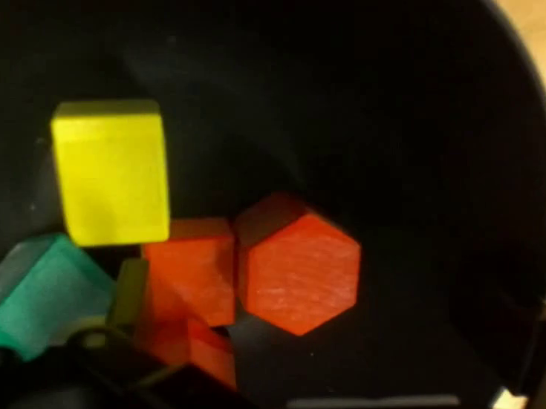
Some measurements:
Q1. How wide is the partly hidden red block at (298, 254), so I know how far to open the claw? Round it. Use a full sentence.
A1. For the partly hidden red block at (298, 254), the width is 4 centimetres.

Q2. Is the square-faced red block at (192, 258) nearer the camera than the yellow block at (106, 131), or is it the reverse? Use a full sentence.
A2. Of the square-faced red block at (192, 258) and the yellow block at (106, 131), the lower depth value goes to the yellow block.

